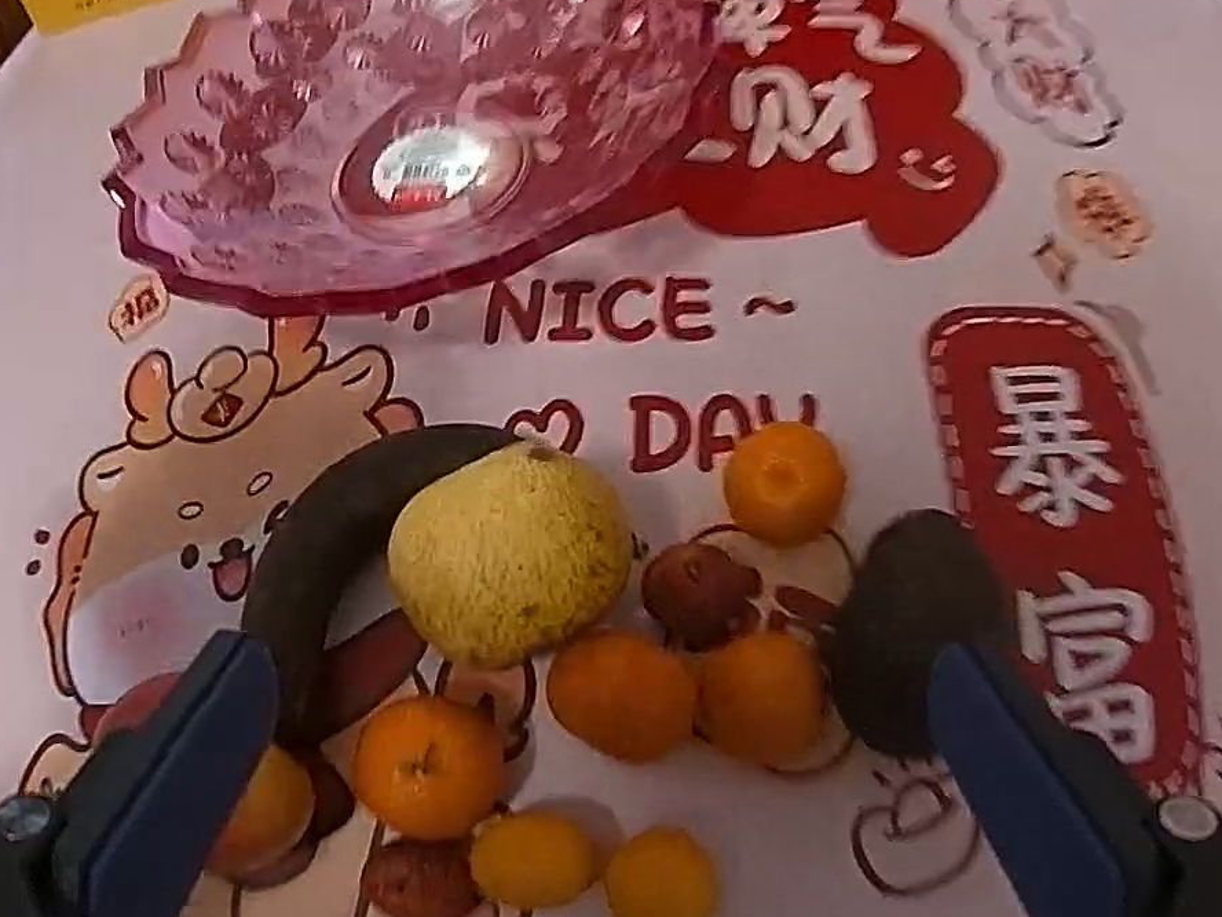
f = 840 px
**Pulling the pink bowl seen at (405,120) to centre it in the picture: is the leading edge its right or left side?**
right

**Facing the lens head-on, would the pink bowl seen at (405,120) be off to your right or left?**
right

